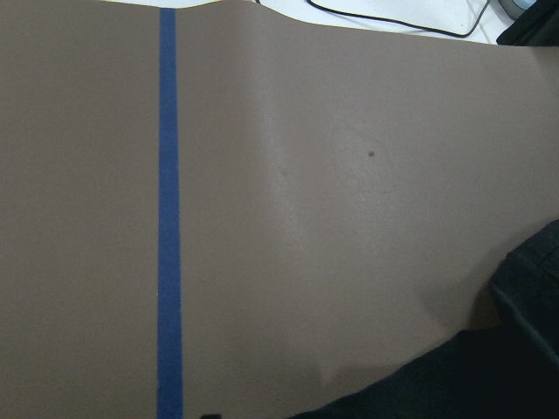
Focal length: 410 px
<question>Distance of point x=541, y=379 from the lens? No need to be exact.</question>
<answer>19 centimeters</answer>
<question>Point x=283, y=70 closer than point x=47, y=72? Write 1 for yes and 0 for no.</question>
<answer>0</answer>
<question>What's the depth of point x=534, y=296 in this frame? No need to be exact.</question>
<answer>21 centimeters</answer>
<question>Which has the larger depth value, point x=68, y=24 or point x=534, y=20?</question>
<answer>point x=534, y=20</answer>
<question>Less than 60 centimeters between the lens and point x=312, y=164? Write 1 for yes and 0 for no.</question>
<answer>1</answer>
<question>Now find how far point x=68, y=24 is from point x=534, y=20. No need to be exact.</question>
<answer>40 centimeters</answer>
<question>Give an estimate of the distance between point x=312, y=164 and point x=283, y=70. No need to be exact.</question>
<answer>7 centimeters</answer>
